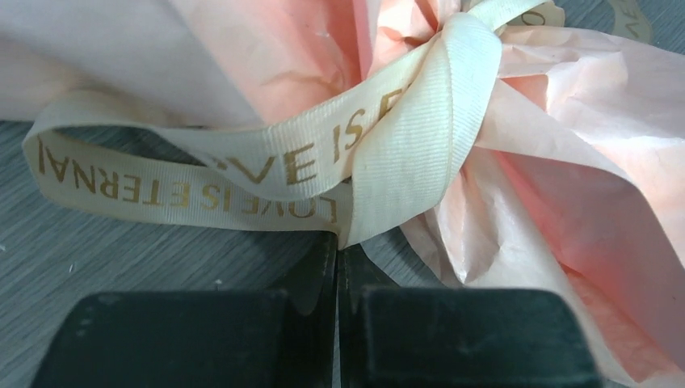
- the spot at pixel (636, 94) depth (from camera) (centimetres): 11
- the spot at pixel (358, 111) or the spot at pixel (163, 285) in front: spot at pixel (358, 111)
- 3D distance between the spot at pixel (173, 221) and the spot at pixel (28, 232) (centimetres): 5
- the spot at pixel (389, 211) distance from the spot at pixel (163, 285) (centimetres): 10
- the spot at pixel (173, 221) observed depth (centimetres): 13
